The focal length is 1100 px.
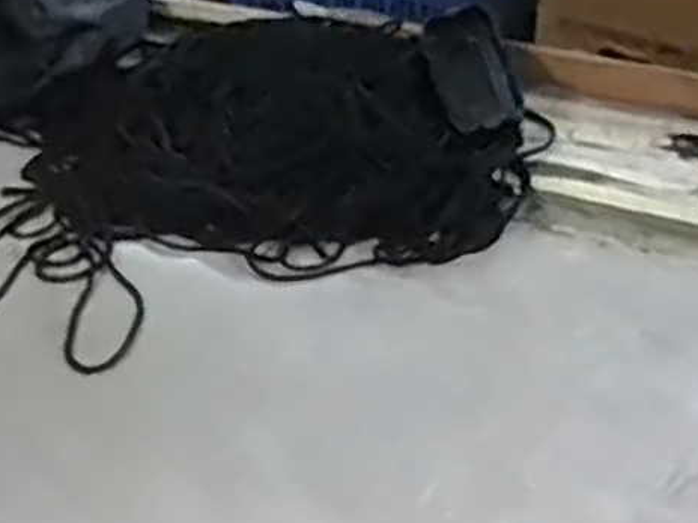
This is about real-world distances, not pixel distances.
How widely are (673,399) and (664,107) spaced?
0.808ft

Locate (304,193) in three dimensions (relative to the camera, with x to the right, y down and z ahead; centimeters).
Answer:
(-2.9, -4.4, 71.5)

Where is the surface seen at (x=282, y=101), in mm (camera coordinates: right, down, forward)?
(-44, -107, 738)

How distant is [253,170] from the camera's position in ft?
2.374

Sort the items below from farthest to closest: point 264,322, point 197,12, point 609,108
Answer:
1. point 197,12
2. point 609,108
3. point 264,322

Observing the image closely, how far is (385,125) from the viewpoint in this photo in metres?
0.725

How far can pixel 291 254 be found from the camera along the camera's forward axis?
2.326 feet

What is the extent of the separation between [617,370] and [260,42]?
36.1cm

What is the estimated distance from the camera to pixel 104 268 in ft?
2.350

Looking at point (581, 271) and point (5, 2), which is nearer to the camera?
point (581, 271)

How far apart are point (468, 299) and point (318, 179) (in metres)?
0.135

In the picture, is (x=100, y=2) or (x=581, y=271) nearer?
(x=581, y=271)

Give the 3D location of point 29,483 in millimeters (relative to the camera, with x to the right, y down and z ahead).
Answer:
(-171, 119, 602)

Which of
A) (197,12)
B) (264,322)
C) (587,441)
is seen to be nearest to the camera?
(587,441)

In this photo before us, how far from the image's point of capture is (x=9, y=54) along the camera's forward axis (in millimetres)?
832

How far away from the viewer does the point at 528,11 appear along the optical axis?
1.691 metres

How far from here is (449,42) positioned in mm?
782

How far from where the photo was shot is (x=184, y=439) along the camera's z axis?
61.4 cm

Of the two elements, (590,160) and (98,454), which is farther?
(590,160)

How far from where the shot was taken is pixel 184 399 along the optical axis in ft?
2.074

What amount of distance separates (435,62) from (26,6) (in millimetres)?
300

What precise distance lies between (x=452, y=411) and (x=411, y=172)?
18.6 cm

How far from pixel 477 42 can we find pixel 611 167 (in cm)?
13.8
